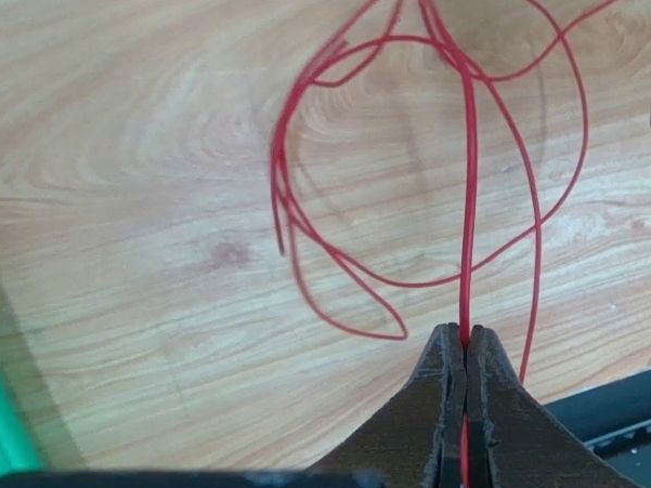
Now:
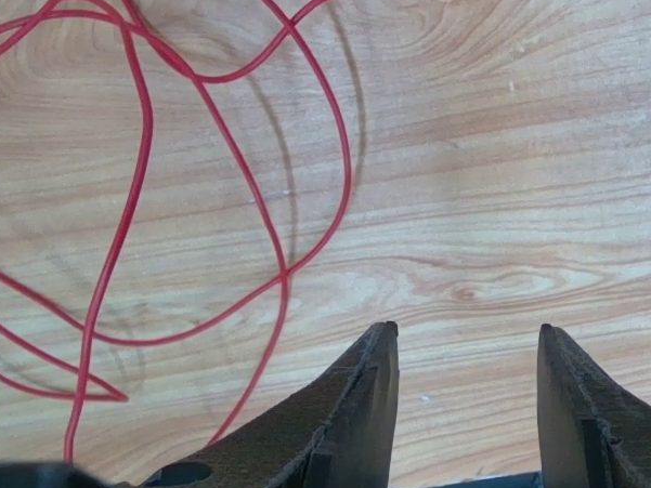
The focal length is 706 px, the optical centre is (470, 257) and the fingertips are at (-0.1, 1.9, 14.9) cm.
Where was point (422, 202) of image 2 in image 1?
[611, 162]
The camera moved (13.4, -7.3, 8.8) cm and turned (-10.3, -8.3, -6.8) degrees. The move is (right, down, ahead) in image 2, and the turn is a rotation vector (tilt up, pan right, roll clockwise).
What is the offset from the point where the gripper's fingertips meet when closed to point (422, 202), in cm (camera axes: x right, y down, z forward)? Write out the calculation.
Match in image 1: (611, 162)
Lens distortion: small
Without the rotation = (611, 162) rotated by (10.3, 8.3, 6.8) degrees = (749, 47)
Disparity in x = 749 - 422 = 327 px
Pixels from centre = 749 - 470 = 279 px
Depth = (focal length × move right - pixels from centre × move ahead) / disparity = (706 × 13.4 - 279 × 8.8) / 327 = (9460.4 - 2455.2) / 327 = 7005.2 / 327 = 21.4 cm
Right of the camera = (x - centre x) × depth / focal length = (422 - 470) × 21.4 / 706 = -1.5 cm
Down from the camera = (y - centre y) × depth / focal length = (202 - 257) × 21.4 / 706 = -1.7 cm
From the fingertips = (right, down, depth) - fingertips = (-1.5, -1.7, 21.4) - (-0.1, 1.9, 14.9) = (-1.4, -3.6, 6.5) cm
Would the fingertips close on that exact spot? no
